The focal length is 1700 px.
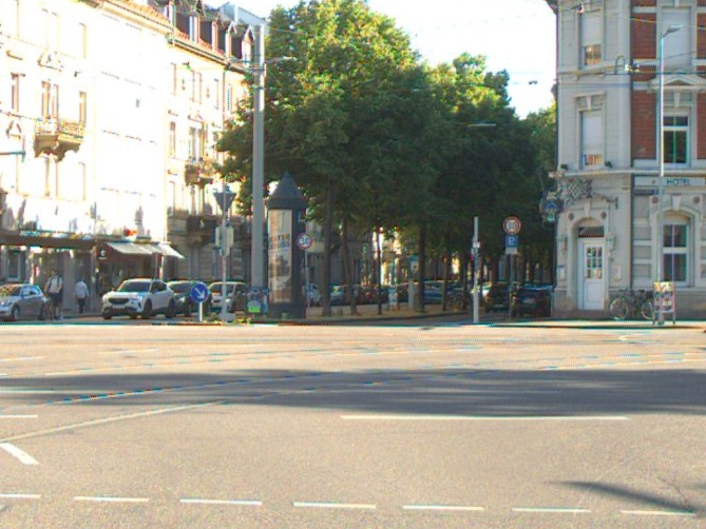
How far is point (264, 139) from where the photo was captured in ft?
203

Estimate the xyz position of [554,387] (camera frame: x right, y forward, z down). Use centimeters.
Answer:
(243, 2080, 143)

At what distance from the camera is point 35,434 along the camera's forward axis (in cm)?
1450

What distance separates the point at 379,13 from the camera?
7024 cm

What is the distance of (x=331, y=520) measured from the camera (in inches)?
395

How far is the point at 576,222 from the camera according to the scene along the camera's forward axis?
2359 inches

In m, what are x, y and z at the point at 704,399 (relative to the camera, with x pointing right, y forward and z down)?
(3.93, 19.29, 1.45)

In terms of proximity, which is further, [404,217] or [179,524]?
[404,217]

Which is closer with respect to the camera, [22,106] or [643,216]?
[643,216]

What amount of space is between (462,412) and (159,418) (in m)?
3.19

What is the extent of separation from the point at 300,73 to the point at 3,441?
178 ft

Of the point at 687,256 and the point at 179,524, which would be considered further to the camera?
the point at 687,256

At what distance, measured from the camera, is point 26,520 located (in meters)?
9.61

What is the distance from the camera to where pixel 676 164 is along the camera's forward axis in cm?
5831

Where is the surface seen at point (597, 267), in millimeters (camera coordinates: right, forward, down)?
(8476, 59561, 103)

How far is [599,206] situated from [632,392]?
1551 inches

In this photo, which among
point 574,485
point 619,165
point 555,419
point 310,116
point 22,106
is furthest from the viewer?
point 22,106

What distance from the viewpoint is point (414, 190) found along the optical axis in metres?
70.4

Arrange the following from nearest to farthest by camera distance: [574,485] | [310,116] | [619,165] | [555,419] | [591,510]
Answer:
[591,510]
[574,485]
[555,419]
[619,165]
[310,116]

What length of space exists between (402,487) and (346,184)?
62.0 metres

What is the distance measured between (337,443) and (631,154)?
45274mm

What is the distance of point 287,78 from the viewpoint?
68759 millimetres

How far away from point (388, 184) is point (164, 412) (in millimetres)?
58176
